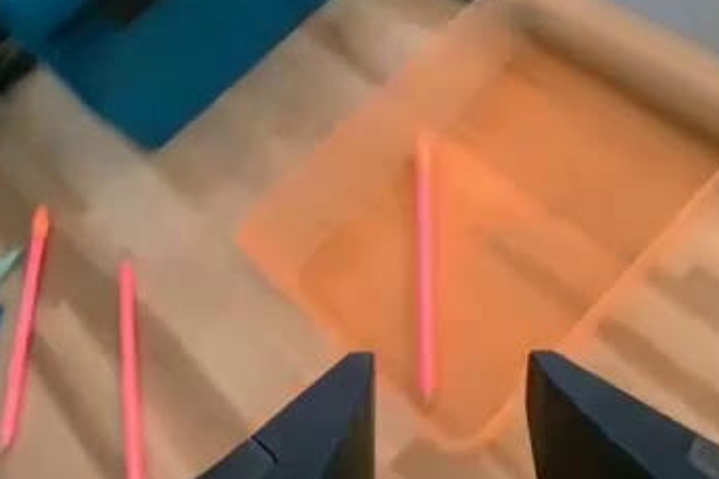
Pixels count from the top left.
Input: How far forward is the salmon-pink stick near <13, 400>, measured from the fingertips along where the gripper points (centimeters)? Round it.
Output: 29cm
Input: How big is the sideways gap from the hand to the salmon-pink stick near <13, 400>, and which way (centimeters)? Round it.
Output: Left by 27cm
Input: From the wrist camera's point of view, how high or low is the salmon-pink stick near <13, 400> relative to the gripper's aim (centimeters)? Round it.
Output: Down by 19cm
